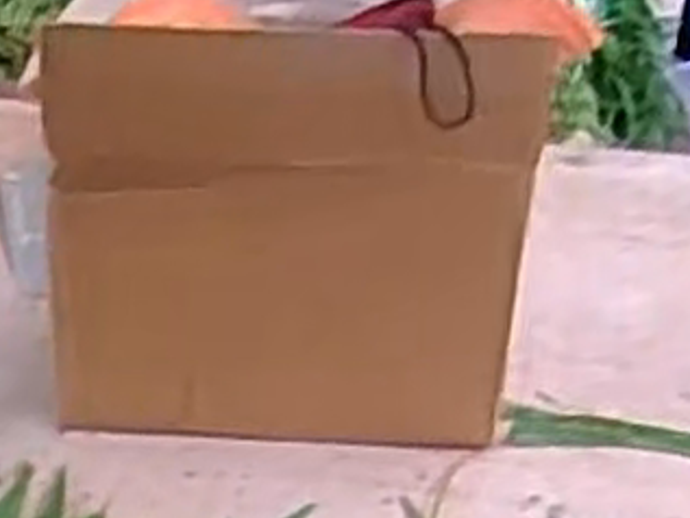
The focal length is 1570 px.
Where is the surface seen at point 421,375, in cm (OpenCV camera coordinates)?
(3.7, 5.8, 78.1)

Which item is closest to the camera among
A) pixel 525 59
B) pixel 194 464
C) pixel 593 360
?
pixel 525 59

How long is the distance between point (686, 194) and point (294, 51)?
452 millimetres

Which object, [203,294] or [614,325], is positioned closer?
[203,294]

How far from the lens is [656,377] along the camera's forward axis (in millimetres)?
877

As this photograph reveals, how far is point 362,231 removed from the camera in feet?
2.464

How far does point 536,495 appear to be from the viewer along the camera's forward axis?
775 mm

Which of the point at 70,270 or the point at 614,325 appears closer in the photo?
the point at 70,270

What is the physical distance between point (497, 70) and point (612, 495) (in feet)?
0.721

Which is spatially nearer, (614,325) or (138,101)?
(138,101)

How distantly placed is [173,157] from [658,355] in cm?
32.1

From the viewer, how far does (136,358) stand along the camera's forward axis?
2.540ft

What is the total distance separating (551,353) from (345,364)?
16.0 centimetres

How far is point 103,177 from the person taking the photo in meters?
0.729

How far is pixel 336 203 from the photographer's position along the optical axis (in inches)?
29.31

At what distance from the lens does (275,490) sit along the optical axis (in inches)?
30.16

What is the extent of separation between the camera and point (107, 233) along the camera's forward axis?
743 mm

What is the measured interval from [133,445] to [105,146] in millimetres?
160

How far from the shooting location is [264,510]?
0.750 m

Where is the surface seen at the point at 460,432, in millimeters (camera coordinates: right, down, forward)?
(58, 87, 794)

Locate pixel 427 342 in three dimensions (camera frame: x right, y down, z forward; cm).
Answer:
(4.0, 4.1, 77.3)

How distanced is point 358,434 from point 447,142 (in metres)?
0.162

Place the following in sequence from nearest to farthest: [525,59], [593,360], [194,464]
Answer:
[525,59], [194,464], [593,360]
